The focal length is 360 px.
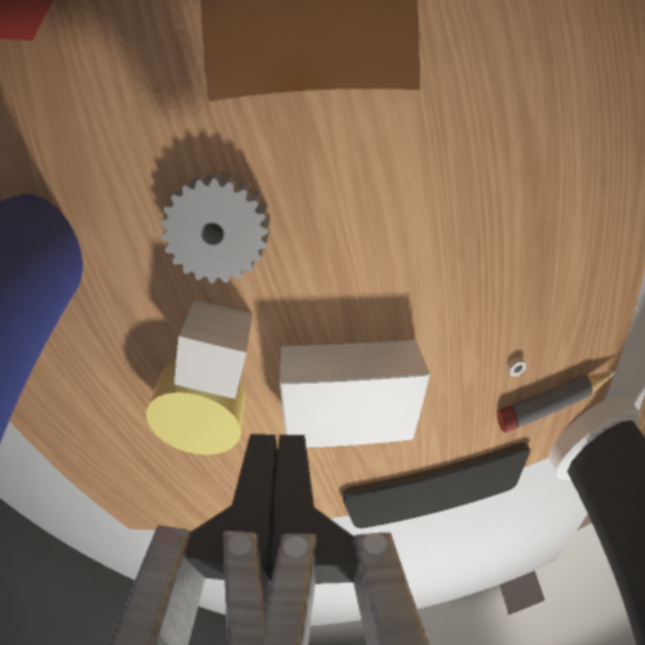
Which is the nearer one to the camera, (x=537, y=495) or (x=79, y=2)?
(x=79, y=2)

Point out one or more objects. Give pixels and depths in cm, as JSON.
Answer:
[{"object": "nut", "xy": [516, 366], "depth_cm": 17.9}, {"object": "cylinder", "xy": [194, 416], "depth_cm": 15.8}, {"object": "marker", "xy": [550, 401], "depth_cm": 19.1}, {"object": "gear", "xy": [207, 240], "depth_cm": 12.3}, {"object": "tile", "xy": [308, 0], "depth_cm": 8.5}, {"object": "box", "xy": [353, 391], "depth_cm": 15.1}]

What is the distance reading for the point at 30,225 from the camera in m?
0.099

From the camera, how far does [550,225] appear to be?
13.8cm

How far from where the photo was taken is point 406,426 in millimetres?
168

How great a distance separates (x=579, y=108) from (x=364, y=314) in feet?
0.438

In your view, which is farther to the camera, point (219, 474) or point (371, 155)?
point (219, 474)

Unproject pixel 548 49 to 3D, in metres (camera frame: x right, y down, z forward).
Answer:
(0.089, -0.104, 0.093)

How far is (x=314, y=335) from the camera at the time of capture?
0.536 feet

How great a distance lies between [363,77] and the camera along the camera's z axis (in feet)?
0.333

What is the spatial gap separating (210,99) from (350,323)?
108mm

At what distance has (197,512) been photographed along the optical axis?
0.263 meters

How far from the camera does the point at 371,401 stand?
155 mm

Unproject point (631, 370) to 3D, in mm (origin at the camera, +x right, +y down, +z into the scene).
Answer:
(239, 42, 209)

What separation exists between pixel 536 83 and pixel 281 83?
98 millimetres

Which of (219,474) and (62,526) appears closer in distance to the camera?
(219,474)

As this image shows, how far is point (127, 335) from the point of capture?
15.8 cm

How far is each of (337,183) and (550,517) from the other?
49.3 cm
